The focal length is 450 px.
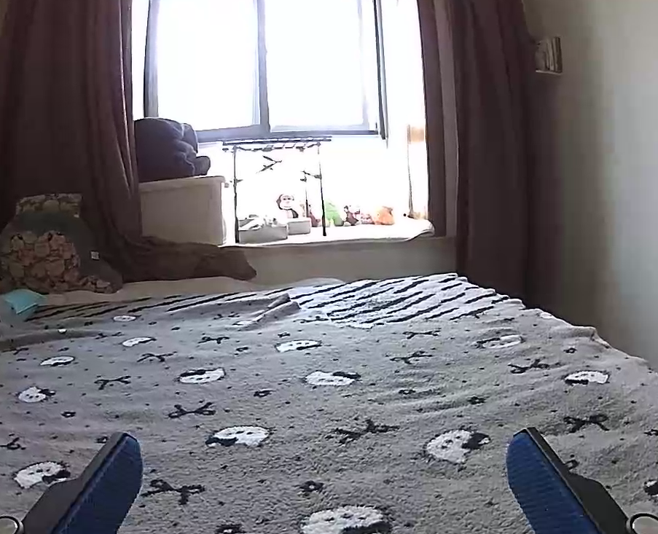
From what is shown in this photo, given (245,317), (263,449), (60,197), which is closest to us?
(263,449)

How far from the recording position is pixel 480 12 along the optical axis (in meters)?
1.753

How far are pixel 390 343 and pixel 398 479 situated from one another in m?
0.467

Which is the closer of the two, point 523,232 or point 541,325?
point 541,325

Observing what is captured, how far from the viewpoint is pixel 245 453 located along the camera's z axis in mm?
568

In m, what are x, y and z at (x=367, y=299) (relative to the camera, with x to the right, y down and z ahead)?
(0.119, 0.098, 1.381)

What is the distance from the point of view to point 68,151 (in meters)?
1.608

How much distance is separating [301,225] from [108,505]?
216.6 centimetres

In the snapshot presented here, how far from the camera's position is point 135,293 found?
1589mm

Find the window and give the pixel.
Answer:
(265, 58)

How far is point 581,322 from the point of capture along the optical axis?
178.0 centimetres

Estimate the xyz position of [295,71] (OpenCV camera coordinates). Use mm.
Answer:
(-198, -1176, 2506)

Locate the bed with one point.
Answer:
[327,422]

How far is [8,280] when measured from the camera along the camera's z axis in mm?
1483

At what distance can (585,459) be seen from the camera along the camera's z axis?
47.7cm

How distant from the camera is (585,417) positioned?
1.915 feet

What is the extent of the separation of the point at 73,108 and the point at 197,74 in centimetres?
100.7

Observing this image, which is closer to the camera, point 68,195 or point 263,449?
point 263,449

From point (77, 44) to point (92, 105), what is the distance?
0.315 m
